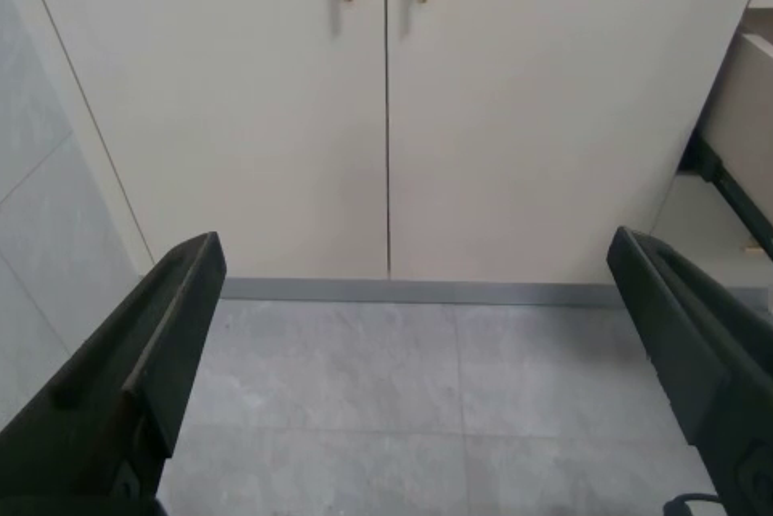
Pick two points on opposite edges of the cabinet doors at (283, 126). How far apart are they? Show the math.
True size ≈ 36.6 cm
Endpoints: (94, 126), (386, 126)
Apparent size = 386 - 94 = 292 px
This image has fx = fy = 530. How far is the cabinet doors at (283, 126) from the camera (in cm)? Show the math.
Depth = focal length · true size / apparent size = 530 · 36.6 / 292 = 66.4 cm
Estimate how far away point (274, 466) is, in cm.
71.9
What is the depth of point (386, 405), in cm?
77.9
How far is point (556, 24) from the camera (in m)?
0.54
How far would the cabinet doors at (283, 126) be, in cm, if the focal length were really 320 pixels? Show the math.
Depth = focal length · true size / apparent size = 320 · 36.6 / 292 = 40.1 cm
